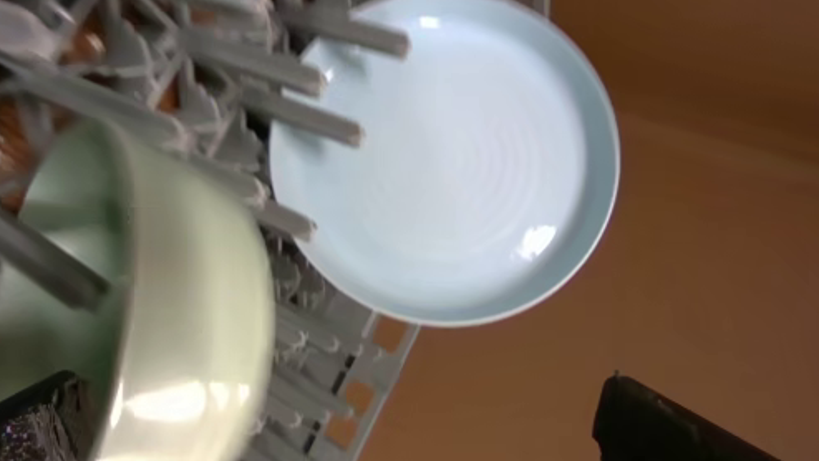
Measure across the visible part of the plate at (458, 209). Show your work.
Real size ≈ 18.8 cm
Edges: (382, 313), (512, 2)
Size in pixels = √((512 - 382)² + (313 - 2)²) = 337 px
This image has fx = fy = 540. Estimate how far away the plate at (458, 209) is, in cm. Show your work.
Depth = focal length × real size / size in pixels = 540 × 18.8 / 337 = 30.1 cm
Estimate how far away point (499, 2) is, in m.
0.303
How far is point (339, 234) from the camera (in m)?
0.301
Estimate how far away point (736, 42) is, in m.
0.478
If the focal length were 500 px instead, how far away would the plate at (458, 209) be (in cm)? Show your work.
Depth = focal length × real size / size in pixels = 500 × 18.8 / 337 = 27.9 cm
